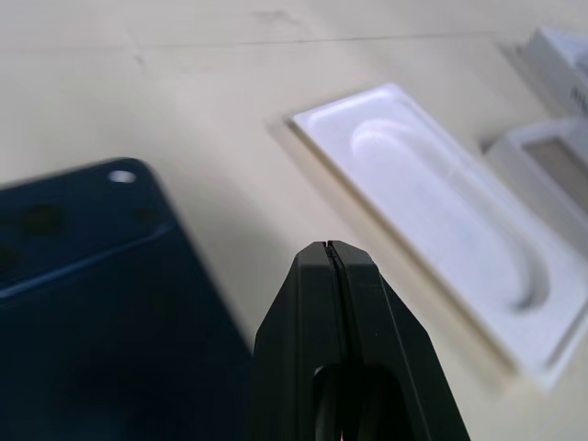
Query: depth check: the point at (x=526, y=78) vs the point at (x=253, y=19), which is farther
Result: point at (x=526, y=78)
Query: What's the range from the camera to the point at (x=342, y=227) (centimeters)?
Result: 17.8
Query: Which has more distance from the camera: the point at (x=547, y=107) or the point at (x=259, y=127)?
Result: point at (x=547, y=107)
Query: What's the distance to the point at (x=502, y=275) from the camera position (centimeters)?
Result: 18.8
